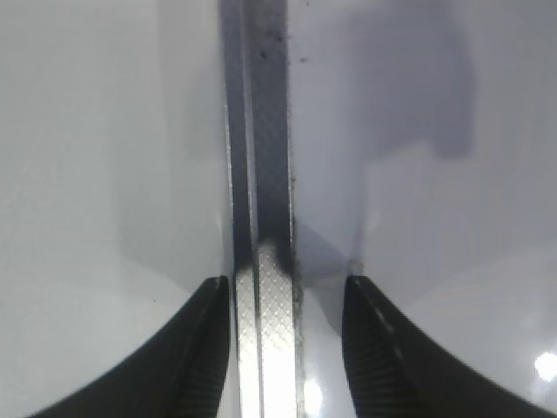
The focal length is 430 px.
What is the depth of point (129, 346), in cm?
11.5
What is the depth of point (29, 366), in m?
0.11
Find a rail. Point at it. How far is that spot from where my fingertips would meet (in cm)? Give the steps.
Where the fingertips would meet: at (286, 307), depth: about 12.0 cm
Rail: at (265, 348), depth: about 12.0 cm
Ahead = object depth - fingertip depth = 12.0 - 12.0 = 0.0 cm
Right of the fingertips: about -0.6 cm
Down from the fingertips: about 1.1 cm
Total distance = sqrt(ahead^2 + right^2 + down^2) = sqrt(0.0^2 + (-0.6)^2 + 1.1^2) = 1.3 cm
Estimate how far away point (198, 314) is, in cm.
9.4
